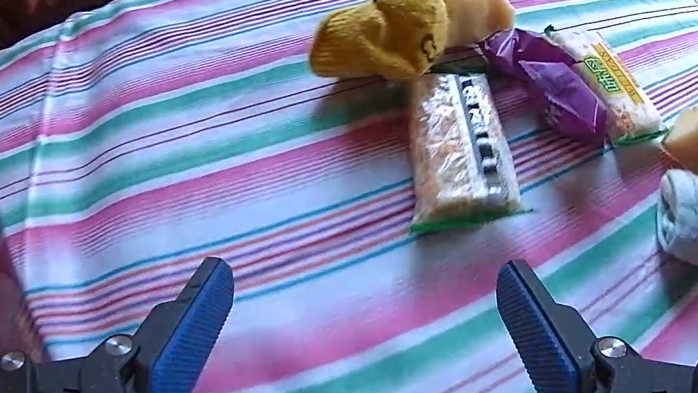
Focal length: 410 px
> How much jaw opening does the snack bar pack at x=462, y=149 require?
1.9 inches
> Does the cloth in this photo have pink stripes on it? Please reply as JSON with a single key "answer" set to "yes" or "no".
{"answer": "yes"}
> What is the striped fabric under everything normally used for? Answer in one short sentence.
It is normally used to cover a surface such as a table or bed.
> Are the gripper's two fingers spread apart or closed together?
Spread apart
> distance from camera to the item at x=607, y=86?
9.0 inches
